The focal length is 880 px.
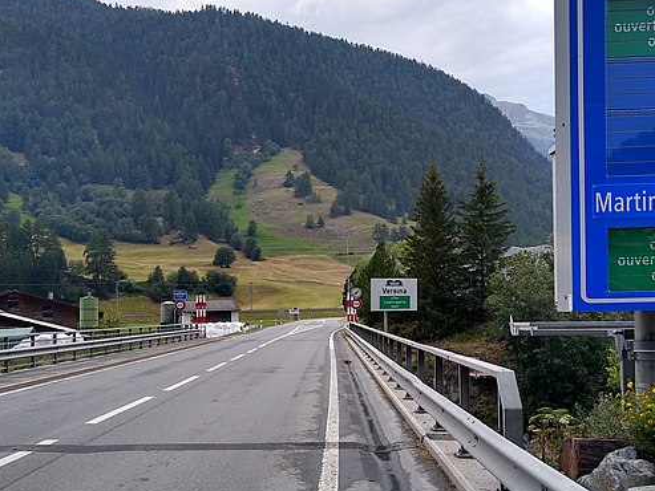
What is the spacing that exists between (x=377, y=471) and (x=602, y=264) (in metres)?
3.22

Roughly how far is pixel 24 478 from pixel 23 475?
0.45 ft

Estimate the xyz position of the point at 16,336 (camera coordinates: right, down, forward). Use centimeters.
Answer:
(-1357, 398, 3820)

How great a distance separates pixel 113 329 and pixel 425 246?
25.1m

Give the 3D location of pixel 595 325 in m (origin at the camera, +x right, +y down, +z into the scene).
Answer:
(3.15, 0.94, 10.36)

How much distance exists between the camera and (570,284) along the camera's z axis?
22.7 feet

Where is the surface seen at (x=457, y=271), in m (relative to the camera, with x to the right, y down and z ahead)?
(9.13, 1.82, 61.79)

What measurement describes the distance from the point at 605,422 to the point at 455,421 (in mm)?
1978

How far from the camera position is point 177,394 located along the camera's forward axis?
1700cm

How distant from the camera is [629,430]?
5852 mm

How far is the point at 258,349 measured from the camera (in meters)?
40.3

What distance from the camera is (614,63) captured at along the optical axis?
7.00 m

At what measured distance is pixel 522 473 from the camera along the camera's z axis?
17.4 ft

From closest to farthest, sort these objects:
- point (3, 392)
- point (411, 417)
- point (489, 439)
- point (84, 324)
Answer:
1. point (489, 439)
2. point (411, 417)
3. point (3, 392)
4. point (84, 324)

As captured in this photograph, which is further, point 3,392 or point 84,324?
point 84,324

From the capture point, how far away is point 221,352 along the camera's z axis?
37386 millimetres

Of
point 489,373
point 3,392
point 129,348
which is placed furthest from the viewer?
point 129,348

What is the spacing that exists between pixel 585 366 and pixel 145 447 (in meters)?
34.8

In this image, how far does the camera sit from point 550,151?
25.5 ft

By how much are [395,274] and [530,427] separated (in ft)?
184

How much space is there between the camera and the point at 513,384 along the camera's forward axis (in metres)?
6.84

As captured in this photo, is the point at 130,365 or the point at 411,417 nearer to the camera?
the point at 411,417

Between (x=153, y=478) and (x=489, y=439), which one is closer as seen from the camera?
(x=489, y=439)
